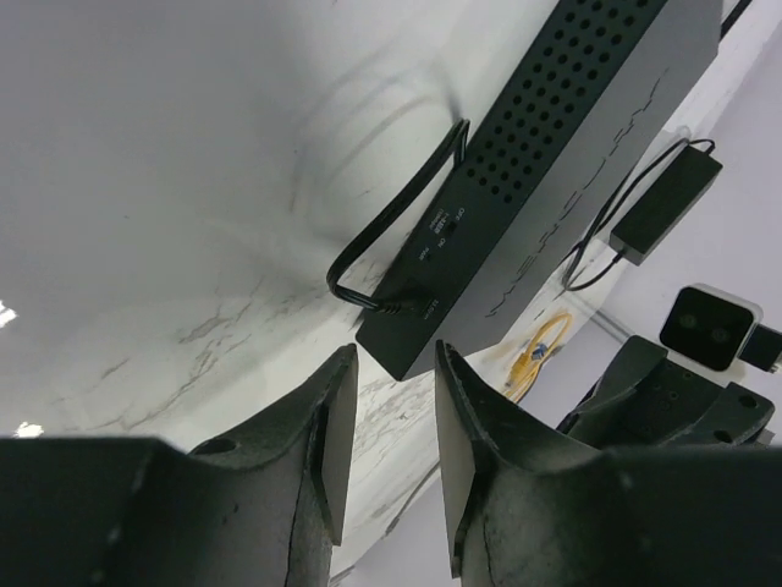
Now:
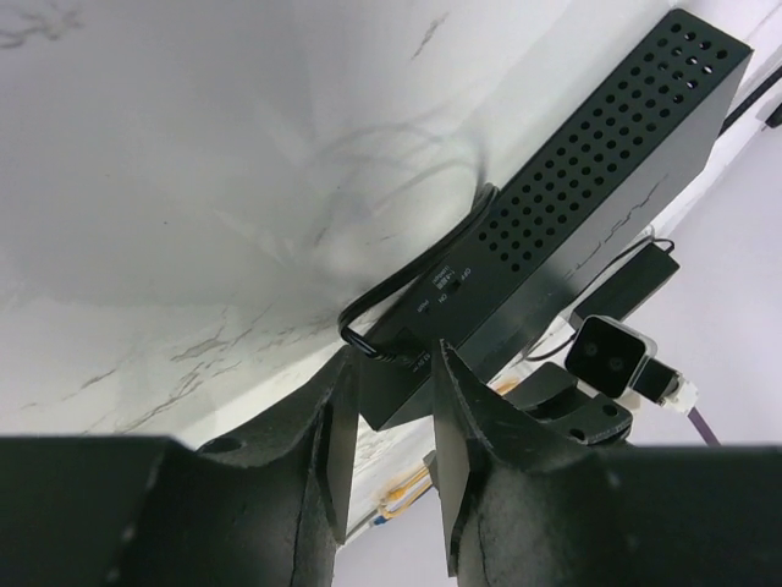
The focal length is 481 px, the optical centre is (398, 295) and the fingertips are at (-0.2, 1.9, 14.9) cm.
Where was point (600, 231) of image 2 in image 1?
[599, 145]
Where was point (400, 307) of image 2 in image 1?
[403, 258]
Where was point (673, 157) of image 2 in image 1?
[667, 48]
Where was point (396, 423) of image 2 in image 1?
[419, 372]
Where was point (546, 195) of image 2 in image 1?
[528, 117]
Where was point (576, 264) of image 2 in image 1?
[581, 185]
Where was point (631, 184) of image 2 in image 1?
[619, 87]
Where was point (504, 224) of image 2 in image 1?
[489, 156]
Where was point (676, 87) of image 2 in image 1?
out of view
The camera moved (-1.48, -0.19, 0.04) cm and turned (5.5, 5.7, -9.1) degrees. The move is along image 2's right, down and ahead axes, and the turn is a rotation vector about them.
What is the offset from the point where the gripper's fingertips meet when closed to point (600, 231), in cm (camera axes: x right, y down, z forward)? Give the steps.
Same point in image 1: (599, 145)
Lens distortion: small
With the camera's turn undone = (599, 145) rotated by (-5.5, -5.7, 9.1) degrees = (558, 226)
Parallax in x = 558 - 600 = -42 px
Pixels from centre = 558 - 398 = 160 px
Depth = (focal length * move right - pixels from centre * move ahead) / parallax = (481 * (-1.48) - 160 * 0.04) / (-42) = (-711.88 - 6.4) / (-42) = -718.28 / (-42) = 17.1 cm
Right of the camera = (x - centre x) * depth / focal length = (600 - 398) * 17.1 / 481 = 7.2 cm
Down from the camera = (y - centre y) * depth / focal length = (231 - 295) * 17.1 / 481 = -2.3 cm
Offset = (right, down, depth) - fingertips = (7.2, -2.3, 17.1) - (-0.2, 1.9, 14.9) = (7.4, -4.2, 2.2) cm
Between the fingers? no
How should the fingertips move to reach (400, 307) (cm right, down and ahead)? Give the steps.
Same point in image 1: (403, 258)
Lens distortion: small
With the camera's turn undone = (403, 258) rotated by (-5.5, -5.7, 9.1) degrees = (357, 301)
Parallax in x = 357 - 400 = -43 px
Pixels from centre = 357 - 398 = -41 px
Depth = (focal length * move right - pixels from centre * move ahead) / parallax = (481 * (-1.48) - (-41) * 0.04) / (-43) = (-711.88 - (-1.64)) / (-43) = -710.24 / (-43) = 16.5 cm
Right of the camera = (x - centre x) * depth / focal length = (400 - 398) * 16.5 / 481 = 0.1 cm
Down from the camera = (y - centre y) * depth / focal length = (307 - 295) * 16.5 / 481 = 0.4 cm
Offset = (right, down, depth) - fingertips = (0.1, 0.4, 16.5) - (-0.2, 1.9, 14.9) = (0.3, -1.5, 1.6) cm
Between the fingers? no
